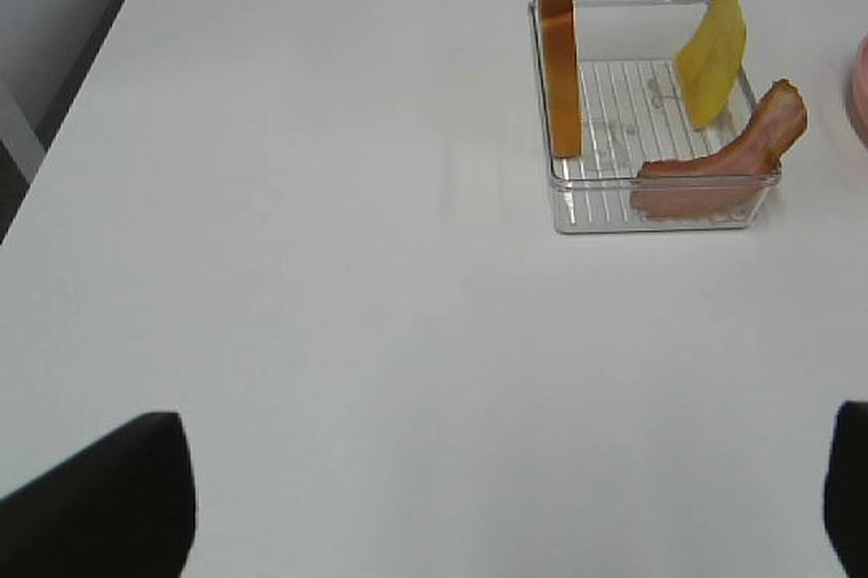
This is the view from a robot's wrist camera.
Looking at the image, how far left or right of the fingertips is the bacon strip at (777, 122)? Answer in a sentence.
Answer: Centering the tool tip on the bacon strip at (777, 122) calls for a sideways translation of 15.7 centimetres right.
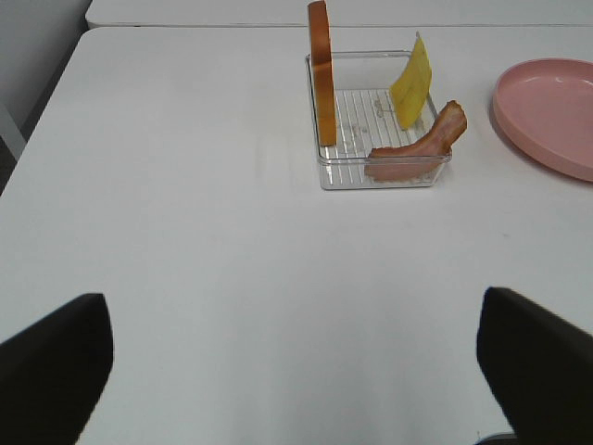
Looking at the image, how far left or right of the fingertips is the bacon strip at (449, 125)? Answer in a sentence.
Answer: Centering the tool tip on the bacon strip at (449, 125) calls for a sideways translation of 15.7 centimetres right.
